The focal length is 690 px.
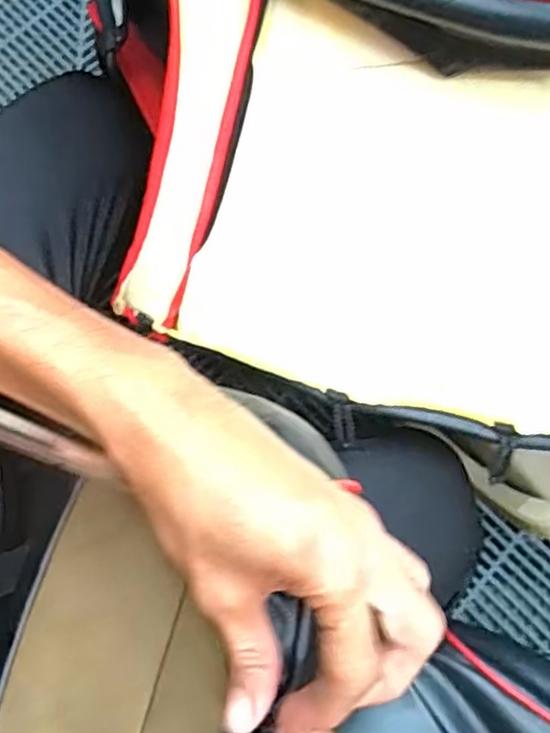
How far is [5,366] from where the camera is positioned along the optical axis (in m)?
0.269

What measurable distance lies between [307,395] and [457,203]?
0.511ft

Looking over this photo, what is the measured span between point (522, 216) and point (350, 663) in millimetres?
309

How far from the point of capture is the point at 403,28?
0.369 metres

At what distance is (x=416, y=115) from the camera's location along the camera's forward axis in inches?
16.17

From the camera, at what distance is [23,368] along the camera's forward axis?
267 millimetres

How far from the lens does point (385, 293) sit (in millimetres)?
453

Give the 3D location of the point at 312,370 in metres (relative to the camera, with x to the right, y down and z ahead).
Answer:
(0.022, -0.002, 0.449)

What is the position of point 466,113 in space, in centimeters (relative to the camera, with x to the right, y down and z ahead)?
(11.5, -15.9, 41.8)

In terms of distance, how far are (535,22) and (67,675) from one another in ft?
1.304

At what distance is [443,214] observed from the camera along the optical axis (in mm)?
443

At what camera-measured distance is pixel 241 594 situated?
27.5cm

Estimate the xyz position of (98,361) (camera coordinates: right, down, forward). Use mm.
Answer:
(-71, -4, 269)

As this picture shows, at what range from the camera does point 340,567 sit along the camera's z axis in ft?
0.854

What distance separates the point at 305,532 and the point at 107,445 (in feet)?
0.274

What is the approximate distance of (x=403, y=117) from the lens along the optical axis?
0.411 m
